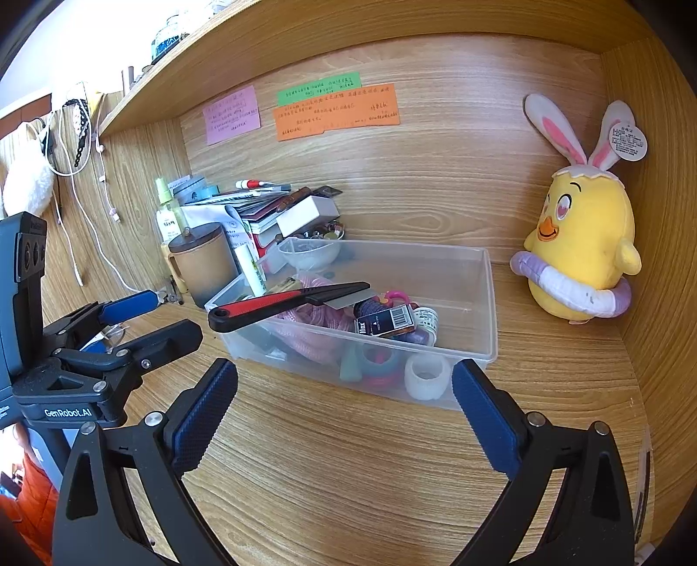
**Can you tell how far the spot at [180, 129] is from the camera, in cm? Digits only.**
45.1

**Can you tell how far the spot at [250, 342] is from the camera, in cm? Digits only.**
25.3

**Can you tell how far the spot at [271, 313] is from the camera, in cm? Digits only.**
21.6

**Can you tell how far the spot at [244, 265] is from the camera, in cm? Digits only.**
28.0

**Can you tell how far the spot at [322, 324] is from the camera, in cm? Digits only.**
24.7

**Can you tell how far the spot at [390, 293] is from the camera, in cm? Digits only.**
33.7

